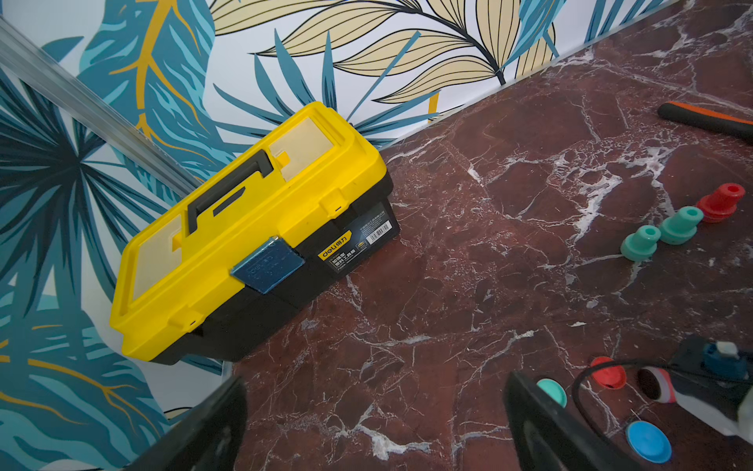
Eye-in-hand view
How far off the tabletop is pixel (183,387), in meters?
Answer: 0.018 m
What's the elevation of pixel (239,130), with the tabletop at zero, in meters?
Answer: 0.145 m
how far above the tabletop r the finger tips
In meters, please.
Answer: 0.247 m
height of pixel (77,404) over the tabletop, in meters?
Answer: 0.142 m
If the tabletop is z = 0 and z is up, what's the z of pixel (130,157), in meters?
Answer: 0.206 m
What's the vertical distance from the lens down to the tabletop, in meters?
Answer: 0.347 m
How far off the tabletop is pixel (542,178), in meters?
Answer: 0.000 m
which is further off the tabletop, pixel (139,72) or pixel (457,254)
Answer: Pixel (139,72)
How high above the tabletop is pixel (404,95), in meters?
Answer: 0.057 m
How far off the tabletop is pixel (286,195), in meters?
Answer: 0.179 m
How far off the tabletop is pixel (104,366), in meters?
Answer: 0.130 m
